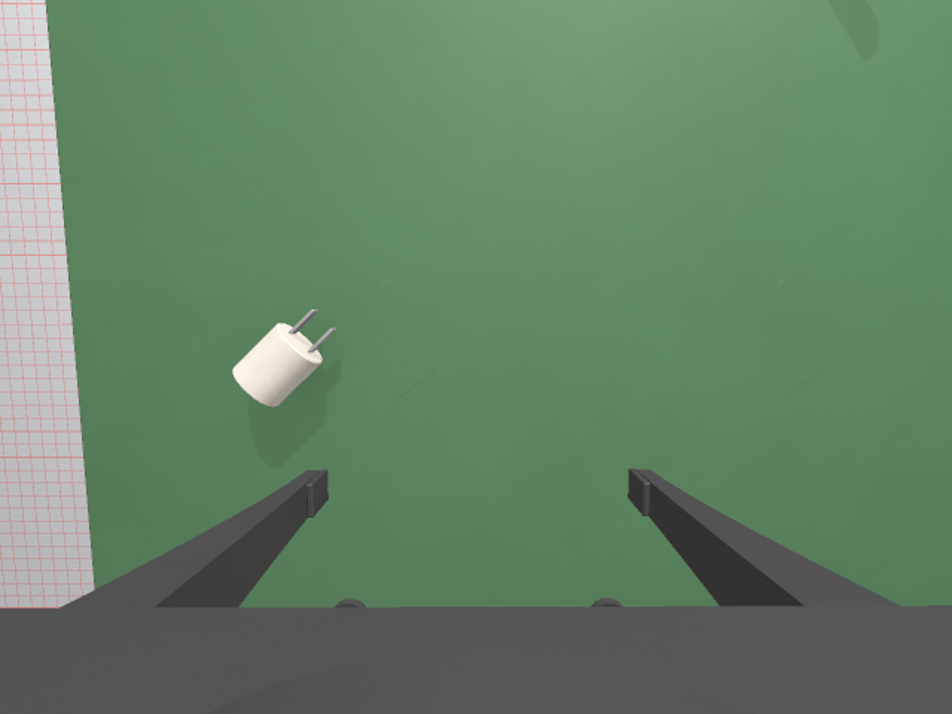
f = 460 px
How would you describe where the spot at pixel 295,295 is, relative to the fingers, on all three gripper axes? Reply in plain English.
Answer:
It's 94 mm to the left, 67 mm up and 89 mm forward.
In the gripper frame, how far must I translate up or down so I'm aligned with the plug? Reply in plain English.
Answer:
That's 34 mm up, gripper frame.
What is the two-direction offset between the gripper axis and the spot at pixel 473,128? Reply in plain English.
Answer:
The offset is 2 mm to the left and 149 mm up.
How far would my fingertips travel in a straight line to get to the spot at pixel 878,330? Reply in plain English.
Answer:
roughly 231 mm
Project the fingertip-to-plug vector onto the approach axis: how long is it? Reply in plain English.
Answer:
65 mm from the fingertips.
